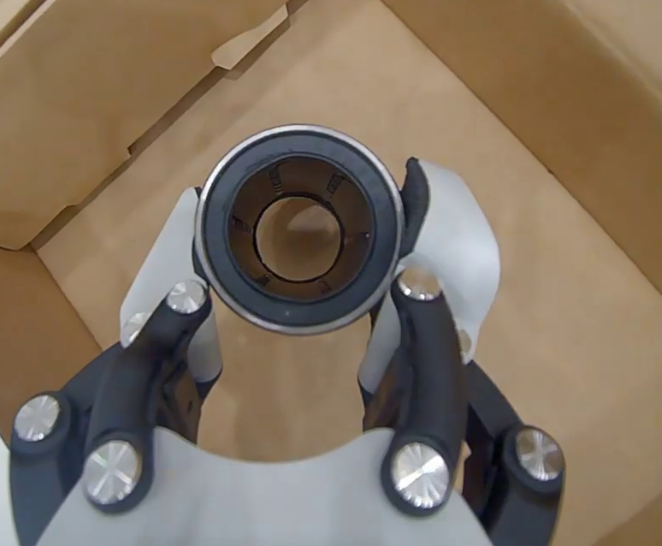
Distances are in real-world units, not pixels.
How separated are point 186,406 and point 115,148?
0.128 m

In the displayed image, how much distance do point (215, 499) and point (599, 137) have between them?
0.449ft

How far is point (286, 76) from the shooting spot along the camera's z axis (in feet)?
0.548

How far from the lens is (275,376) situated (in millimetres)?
185

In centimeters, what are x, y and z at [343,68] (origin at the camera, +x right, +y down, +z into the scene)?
(0.5, -8.7, 16.5)

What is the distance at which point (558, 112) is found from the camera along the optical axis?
130 mm

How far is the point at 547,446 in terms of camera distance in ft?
0.261

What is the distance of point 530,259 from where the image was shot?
0.171 metres

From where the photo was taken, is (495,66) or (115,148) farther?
(115,148)

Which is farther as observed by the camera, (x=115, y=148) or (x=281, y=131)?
(x=115, y=148)

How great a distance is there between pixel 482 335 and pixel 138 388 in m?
0.140

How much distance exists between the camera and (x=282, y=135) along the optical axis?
0.306 ft

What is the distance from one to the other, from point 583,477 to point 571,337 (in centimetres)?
5.6

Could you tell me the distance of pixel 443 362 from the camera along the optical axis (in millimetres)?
78

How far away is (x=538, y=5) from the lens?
0.101m

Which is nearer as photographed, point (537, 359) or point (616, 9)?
point (616, 9)

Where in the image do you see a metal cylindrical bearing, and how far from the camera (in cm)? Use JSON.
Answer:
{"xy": [299, 230], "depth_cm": 17.6}

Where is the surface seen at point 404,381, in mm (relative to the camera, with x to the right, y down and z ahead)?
(13, 19, 79)
